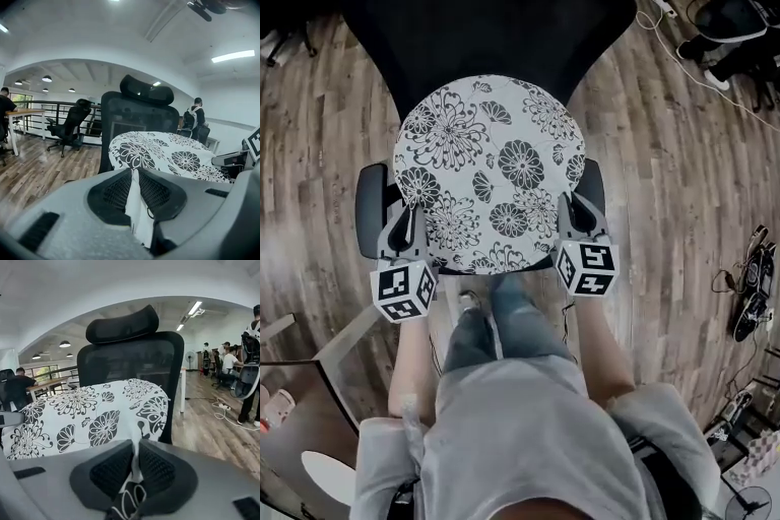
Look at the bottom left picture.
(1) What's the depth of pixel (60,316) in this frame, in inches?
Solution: Approximately 72.8 in.
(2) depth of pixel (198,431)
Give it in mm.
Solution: Its depth is about 996 mm.
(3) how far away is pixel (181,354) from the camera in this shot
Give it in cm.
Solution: Its depth is about 33.3 cm.
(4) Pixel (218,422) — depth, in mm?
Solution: Its depth is about 1039 mm.
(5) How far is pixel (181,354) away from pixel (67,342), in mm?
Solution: Looks like 4666 mm.
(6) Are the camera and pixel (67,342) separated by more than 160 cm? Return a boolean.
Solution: true
